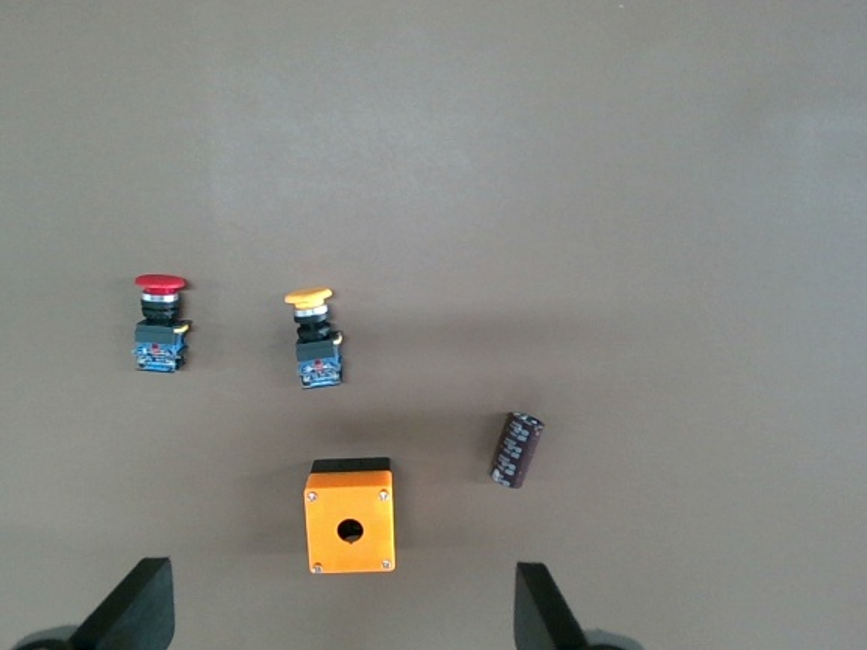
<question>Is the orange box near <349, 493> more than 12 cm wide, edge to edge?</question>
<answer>No</answer>
